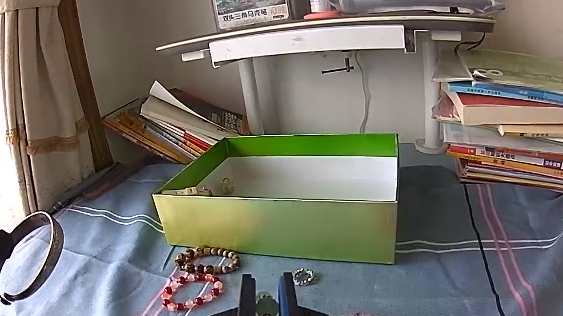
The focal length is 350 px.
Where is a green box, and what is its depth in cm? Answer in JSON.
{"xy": [329, 211], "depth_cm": 33.5}
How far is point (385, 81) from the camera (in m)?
0.64
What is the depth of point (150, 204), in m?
0.54
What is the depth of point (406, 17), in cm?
34.4
